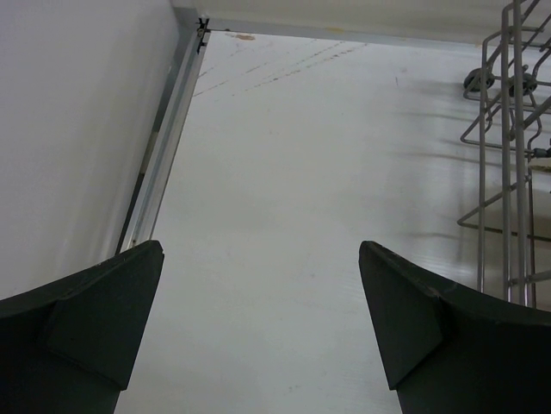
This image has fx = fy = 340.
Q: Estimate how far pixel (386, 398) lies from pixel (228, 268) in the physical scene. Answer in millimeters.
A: Somewhere around 222 mm.
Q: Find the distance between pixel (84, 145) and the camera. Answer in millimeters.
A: The camera is 405 mm from pixel (84, 145).
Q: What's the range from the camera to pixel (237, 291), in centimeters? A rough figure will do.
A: Roughly 40 cm from the viewpoint.
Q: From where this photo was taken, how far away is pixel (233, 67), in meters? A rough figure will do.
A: Pixel (233, 67) sits about 0.50 m away.
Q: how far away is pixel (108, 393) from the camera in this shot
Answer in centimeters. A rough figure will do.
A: It's about 10 cm away.
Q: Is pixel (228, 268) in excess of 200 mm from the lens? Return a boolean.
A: True
